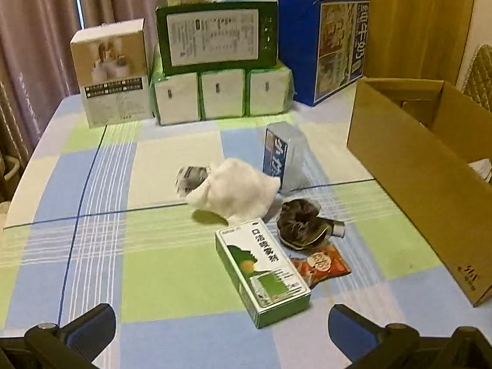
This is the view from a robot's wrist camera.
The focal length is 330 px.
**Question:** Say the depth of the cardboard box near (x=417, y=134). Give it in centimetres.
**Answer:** 34.3 centimetres.

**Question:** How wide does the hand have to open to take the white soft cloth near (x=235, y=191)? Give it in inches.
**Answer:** 3.4 inches.

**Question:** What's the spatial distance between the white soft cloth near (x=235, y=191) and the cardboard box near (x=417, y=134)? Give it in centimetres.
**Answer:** 24.2 centimetres.

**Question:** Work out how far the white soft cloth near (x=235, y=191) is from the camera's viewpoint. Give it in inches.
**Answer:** 15.0 inches.

